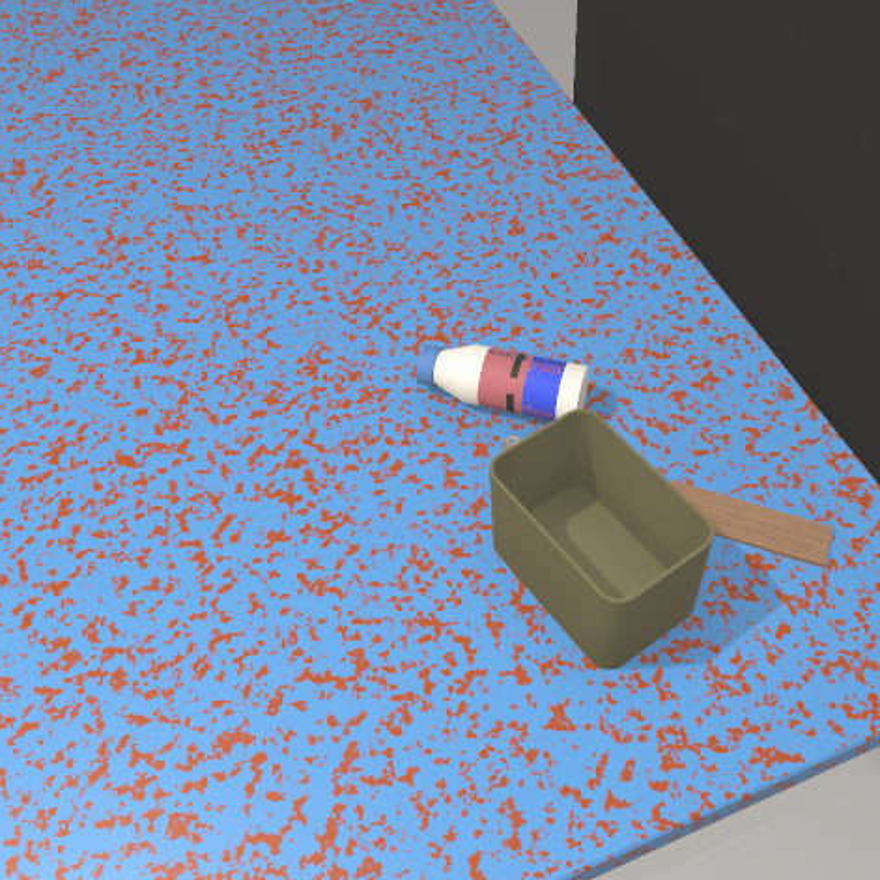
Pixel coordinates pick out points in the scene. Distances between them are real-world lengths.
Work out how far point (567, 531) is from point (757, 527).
132 millimeters.
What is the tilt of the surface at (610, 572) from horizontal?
0°.
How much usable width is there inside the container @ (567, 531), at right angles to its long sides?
79 millimeters.
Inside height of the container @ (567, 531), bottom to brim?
84 millimeters.
